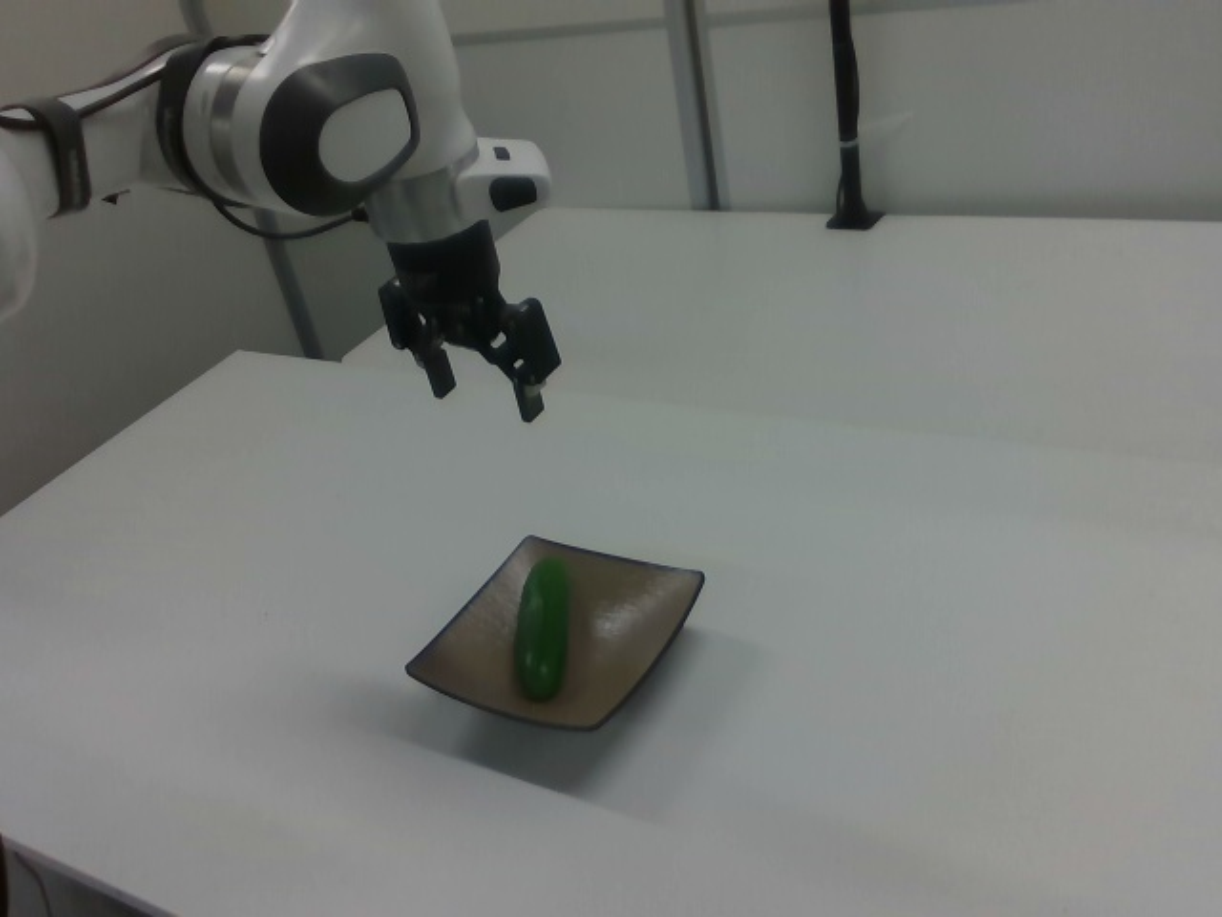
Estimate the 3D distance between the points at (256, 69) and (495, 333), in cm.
26.4
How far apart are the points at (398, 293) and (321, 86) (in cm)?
24.4
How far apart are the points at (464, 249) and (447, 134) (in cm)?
8.2
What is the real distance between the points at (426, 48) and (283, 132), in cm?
12.0
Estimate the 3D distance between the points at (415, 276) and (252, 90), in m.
0.187
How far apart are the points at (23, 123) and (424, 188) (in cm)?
23.7
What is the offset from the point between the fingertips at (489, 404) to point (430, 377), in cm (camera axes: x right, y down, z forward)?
-4.8, -2.2, 0.3
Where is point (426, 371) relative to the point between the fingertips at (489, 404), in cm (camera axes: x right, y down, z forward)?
-5.1, -2.6, 0.1
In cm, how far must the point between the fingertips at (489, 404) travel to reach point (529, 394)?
6.1
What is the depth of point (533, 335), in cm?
84.5
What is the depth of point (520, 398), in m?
0.883
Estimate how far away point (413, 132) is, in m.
0.725
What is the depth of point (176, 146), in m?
0.708
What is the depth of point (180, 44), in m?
0.738
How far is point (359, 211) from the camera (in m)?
0.810
